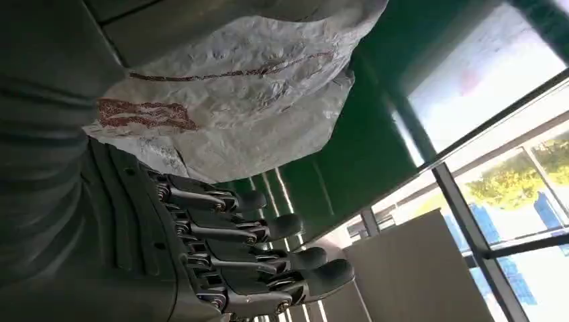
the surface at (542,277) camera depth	226.3 cm
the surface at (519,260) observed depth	236.9 cm
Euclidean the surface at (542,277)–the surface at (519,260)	16.8 cm
